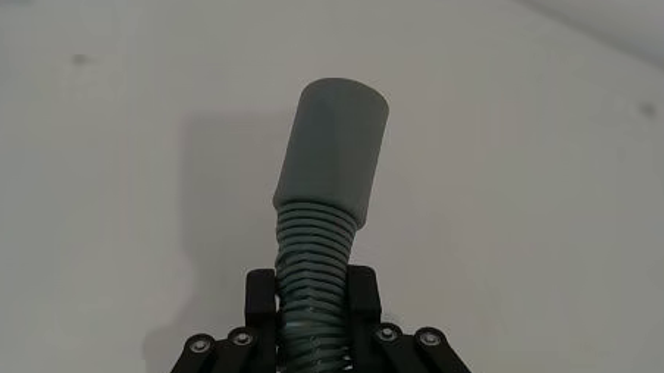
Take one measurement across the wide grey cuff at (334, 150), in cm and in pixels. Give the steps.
Physical span ≈ 2.7 cm
Edges: (290, 139), (376, 161)
Apparent span = √((376 − 290)² + (161 − 139)²) = 89 px
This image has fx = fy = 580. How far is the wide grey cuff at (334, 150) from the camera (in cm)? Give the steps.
Depth = focal length × physical span ÷ apparent span = 580 × 2.7 ÷ 89 = 17.6 cm
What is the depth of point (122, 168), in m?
0.238
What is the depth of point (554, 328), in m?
0.226
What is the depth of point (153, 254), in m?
0.225
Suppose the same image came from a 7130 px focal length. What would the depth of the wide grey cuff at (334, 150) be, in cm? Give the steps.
Depth = focal length × physical span ÷ apparent span = 7130 × 2.7 ÷ 89 = 216.3 cm
